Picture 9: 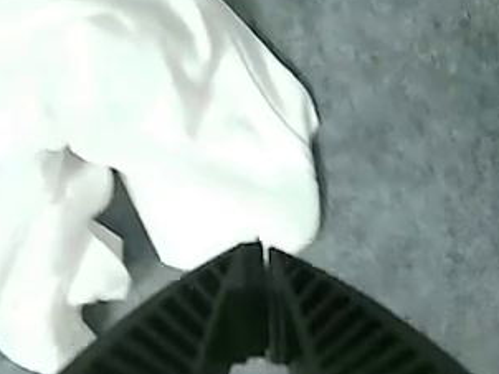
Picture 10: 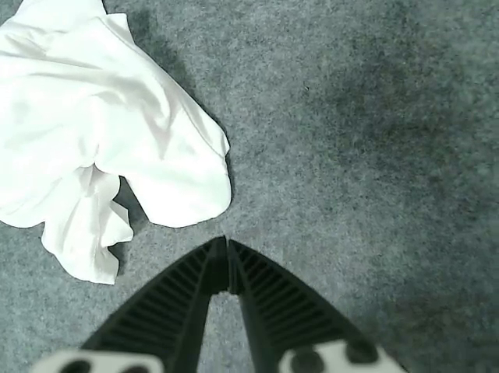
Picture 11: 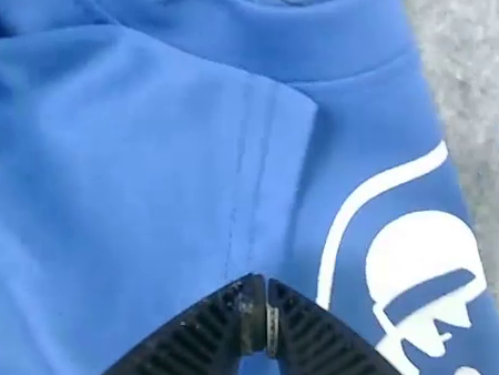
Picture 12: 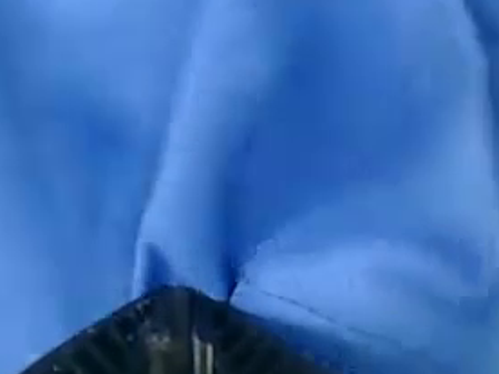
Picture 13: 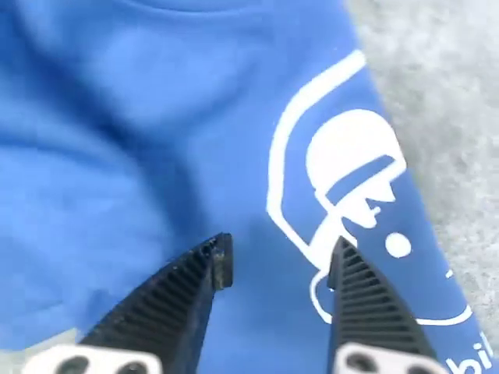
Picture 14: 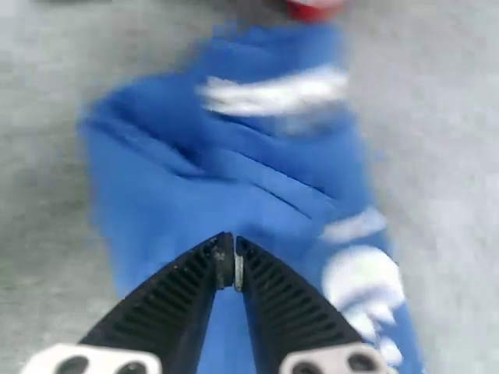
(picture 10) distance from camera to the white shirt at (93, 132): 21.5 centimetres
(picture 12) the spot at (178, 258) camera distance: 12.6 centimetres
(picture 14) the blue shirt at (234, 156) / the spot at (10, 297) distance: 11.6 centimetres
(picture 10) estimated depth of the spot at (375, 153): 24.5 centimetres
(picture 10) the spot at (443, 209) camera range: 23.9 centimetres
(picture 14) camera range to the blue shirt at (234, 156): 14.4 centimetres
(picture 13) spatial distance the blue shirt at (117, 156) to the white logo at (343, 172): 9.2 centimetres
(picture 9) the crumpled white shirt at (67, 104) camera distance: 25.8 centimetres
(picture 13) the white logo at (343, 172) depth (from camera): 15.2 centimetres
